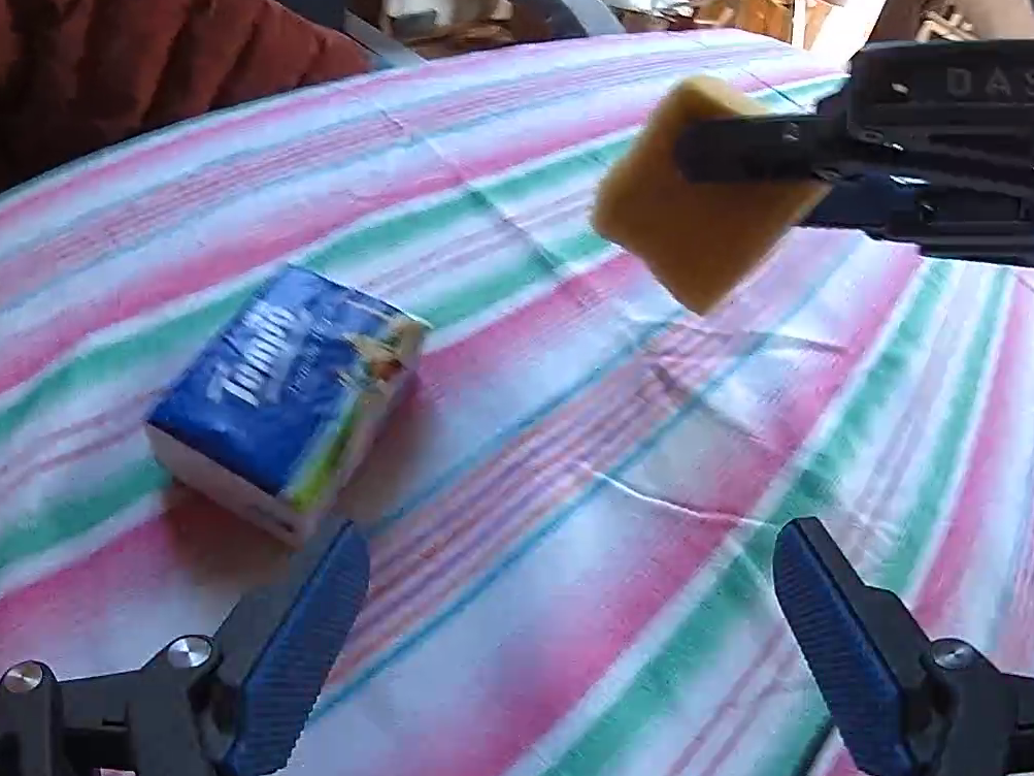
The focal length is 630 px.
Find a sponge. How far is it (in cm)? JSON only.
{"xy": [701, 235], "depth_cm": 18.1}
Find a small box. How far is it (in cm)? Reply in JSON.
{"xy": [284, 402], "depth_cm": 15.2}
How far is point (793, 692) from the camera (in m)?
0.156
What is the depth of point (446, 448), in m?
0.186
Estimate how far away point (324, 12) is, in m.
0.747
